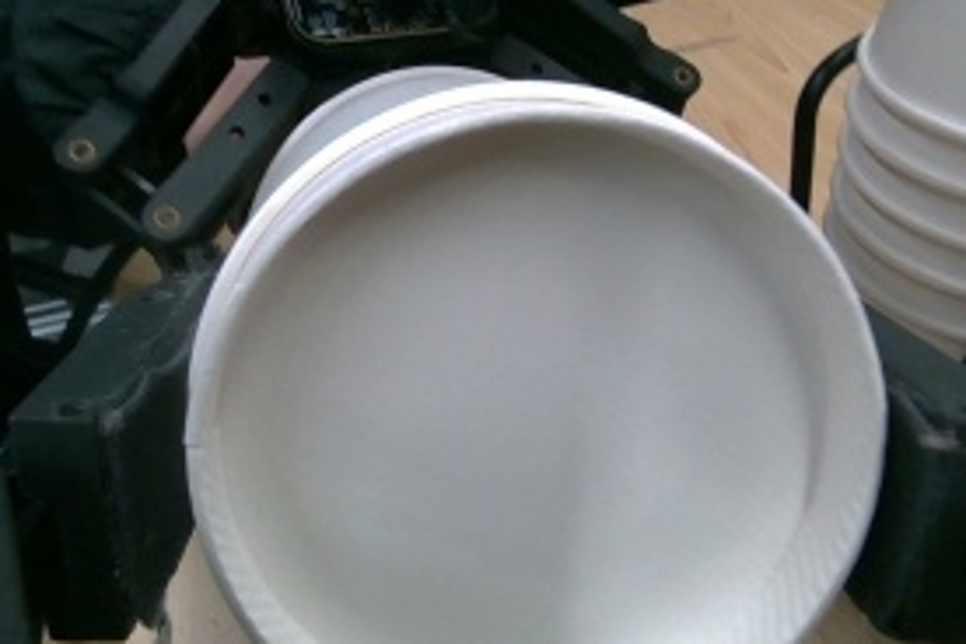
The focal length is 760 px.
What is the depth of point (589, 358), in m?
0.074
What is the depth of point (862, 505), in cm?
7.3
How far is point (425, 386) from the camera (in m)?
0.074
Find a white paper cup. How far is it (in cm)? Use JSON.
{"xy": [537, 400], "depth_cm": 7.4}
